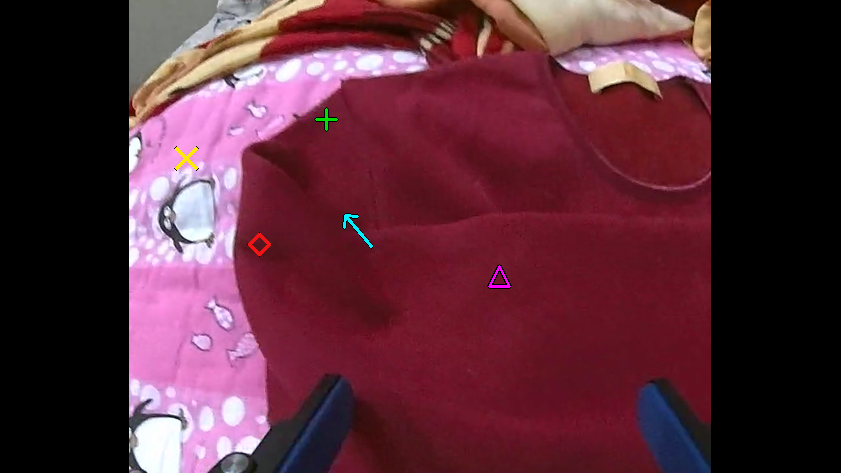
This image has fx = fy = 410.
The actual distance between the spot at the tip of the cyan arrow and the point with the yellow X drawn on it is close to 5.8 in.
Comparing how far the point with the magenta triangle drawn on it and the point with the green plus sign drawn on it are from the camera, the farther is the point with the green plus sign drawn on it.
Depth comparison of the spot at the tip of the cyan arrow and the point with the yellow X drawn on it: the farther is the point with the yellow X drawn on it.
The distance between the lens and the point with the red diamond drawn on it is 6.5 in.
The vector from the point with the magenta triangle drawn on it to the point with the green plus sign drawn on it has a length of 4.5 in.
